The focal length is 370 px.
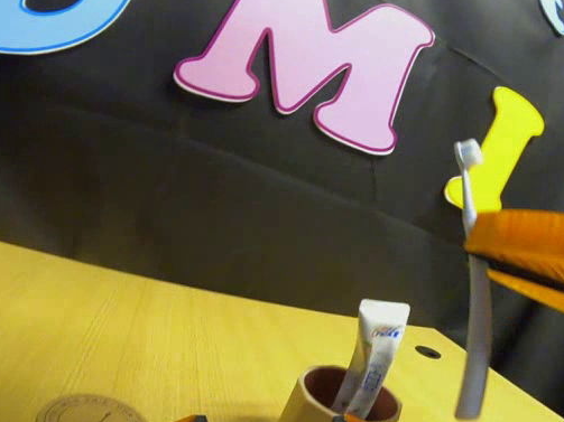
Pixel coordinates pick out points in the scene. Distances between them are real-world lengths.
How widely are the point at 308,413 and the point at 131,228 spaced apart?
43.3 centimetres

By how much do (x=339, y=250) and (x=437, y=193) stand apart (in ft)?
0.734

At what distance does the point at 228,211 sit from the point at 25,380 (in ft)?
1.278

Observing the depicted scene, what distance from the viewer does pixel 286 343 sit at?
469 millimetres

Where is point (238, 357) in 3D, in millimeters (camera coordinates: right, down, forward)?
(-53, 197, 390)

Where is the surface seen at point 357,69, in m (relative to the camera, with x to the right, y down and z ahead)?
(0.116, -0.256, 0.518)

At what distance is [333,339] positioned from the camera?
525mm

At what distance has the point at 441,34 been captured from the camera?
537 millimetres

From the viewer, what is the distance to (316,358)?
1.445 ft

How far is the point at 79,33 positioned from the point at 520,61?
2.692 feet

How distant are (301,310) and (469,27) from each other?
71.2cm

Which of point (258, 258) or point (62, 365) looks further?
point (258, 258)

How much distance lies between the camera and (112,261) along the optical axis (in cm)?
53.5

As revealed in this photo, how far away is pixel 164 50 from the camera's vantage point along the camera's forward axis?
43.7cm

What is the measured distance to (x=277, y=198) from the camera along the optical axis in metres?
0.555

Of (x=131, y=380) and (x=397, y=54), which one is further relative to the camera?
(x=397, y=54)

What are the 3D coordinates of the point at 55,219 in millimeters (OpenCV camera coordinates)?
(-354, 3, 484)

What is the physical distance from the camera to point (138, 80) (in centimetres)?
44.2

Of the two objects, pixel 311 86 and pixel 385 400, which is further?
pixel 311 86

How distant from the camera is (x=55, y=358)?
0.265 m

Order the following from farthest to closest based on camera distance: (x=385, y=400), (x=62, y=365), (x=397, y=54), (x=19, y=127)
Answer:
(x=397, y=54), (x=19, y=127), (x=62, y=365), (x=385, y=400)

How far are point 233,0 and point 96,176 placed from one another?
355 millimetres

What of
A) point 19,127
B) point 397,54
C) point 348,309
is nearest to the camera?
point 19,127
